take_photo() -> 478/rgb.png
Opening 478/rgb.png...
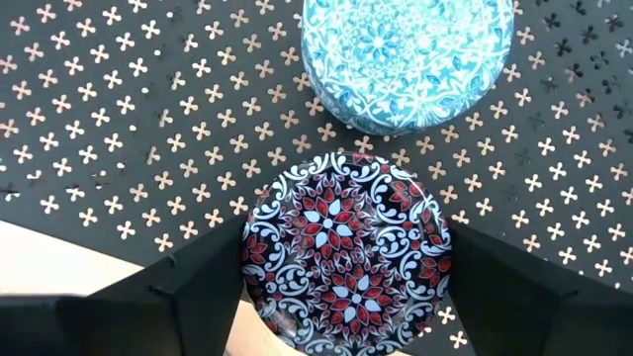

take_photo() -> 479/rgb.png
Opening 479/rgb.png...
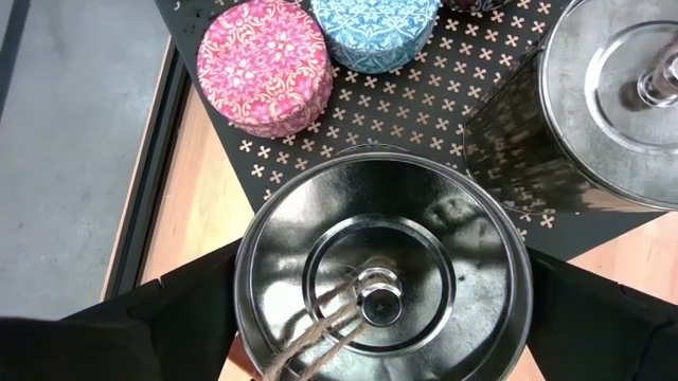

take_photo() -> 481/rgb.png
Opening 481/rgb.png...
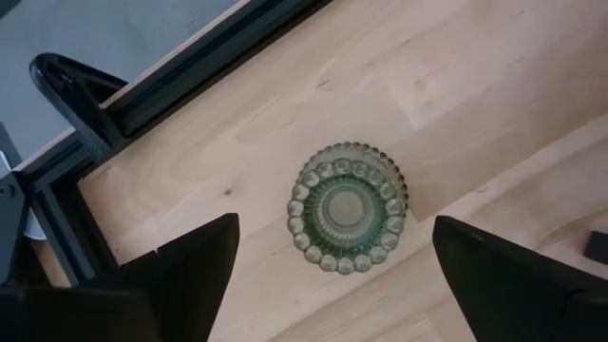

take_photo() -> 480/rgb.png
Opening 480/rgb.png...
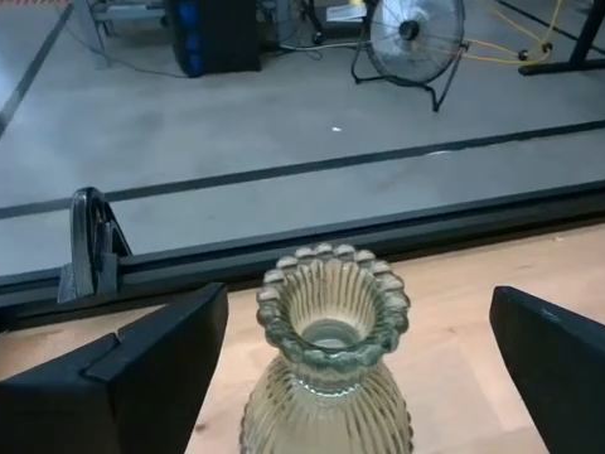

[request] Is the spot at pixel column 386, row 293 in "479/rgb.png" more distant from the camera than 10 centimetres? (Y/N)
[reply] N
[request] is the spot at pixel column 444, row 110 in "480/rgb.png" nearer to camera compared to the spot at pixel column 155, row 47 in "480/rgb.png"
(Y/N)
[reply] Y
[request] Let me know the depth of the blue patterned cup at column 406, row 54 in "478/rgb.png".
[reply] The estimated depth of the blue patterned cup at column 406, row 54 in "478/rgb.png" from the camera is 9.3 centimetres.
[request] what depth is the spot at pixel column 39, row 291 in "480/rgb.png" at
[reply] Relative to the camera, the spot at pixel column 39, row 291 in "480/rgb.png" sits at a depth of 19.3 centimetres.
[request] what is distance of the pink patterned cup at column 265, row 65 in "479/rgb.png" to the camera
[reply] The pink patterned cup at column 265, row 65 in "479/rgb.png" is at a depth of 15.7 centimetres.
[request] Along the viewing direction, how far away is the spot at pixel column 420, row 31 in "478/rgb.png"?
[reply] The distance between the lens and the spot at pixel column 420, row 31 in "478/rgb.png" is 9.3 centimetres.
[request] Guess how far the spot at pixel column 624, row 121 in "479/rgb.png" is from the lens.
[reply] In camera coordinates, the spot at pixel column 624, row 121 in "479/rgb.png" has a depth of 9.6 centimetres.
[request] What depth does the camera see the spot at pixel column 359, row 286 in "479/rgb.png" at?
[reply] The photo places the spot at pixel column 359, row 286 in "479/rgb.png" at a depth of 8.4 centimetres.
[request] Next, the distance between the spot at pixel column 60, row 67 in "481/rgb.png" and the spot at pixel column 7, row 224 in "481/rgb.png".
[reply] Between the spot at pixel column 60, row 67 in "481/rgb.png" and the spot at pixel column 7, row 224 in "481/rgb.png", the distance is 10.9 centimetres.
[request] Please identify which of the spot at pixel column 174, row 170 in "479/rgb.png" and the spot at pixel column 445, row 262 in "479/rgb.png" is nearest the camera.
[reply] For the spot at pixel column 174, row 170 in "479/rgb.png" versus the spot at pixel column 445, row 262 in "479/rgb.png", closer to the camera is the spot at pixel column 445, row 262 in "479/rgb.png".
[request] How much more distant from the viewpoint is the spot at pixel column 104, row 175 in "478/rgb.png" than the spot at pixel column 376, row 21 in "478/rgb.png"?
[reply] The spot at pixel column 104, row 175 in "478/rgb.png" is farther from the camera than the spot at pixel column 376, row 21 in "478/rgb.png" by 3.8 centimetres.
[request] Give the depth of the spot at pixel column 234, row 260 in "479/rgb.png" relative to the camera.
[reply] The scene depth at the spot at pixel column 234, row 260 in "479/rgb.png" is 9.0 centimetres.
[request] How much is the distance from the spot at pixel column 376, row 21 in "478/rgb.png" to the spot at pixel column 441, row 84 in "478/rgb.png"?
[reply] A string stretched from the spot at pixel column 376, row 21 in "478/rgb.png" to the spot at pixel column 441, row 84 in "478/rgb.png" would measure 2.6 centimetres.
